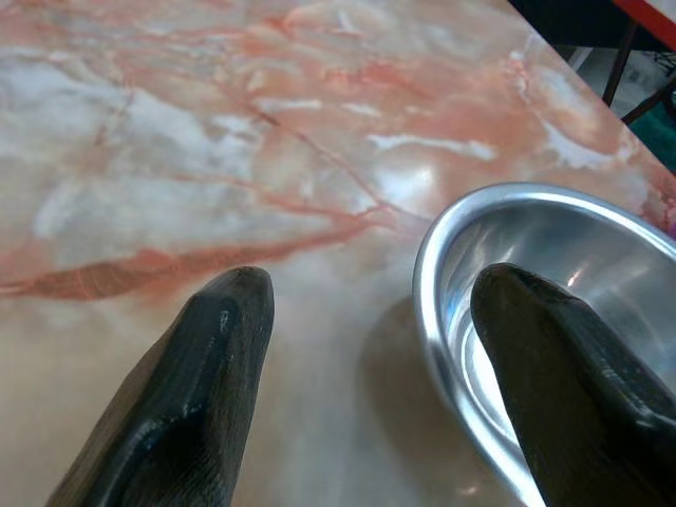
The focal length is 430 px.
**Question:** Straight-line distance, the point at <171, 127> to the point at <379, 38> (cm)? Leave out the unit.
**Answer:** 16.9

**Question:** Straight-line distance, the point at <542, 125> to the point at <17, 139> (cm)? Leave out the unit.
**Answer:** 28.7

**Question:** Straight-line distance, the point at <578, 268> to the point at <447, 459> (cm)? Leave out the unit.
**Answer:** 8.5

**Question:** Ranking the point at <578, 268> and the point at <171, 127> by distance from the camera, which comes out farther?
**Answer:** point at <171, 127>

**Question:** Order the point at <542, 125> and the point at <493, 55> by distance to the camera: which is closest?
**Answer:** point at <542, 125>

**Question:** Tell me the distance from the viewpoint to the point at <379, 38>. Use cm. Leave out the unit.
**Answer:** 30.0

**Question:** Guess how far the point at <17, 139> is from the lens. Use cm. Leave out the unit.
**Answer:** 18.4

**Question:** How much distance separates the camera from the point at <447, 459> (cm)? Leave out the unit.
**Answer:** 13.8

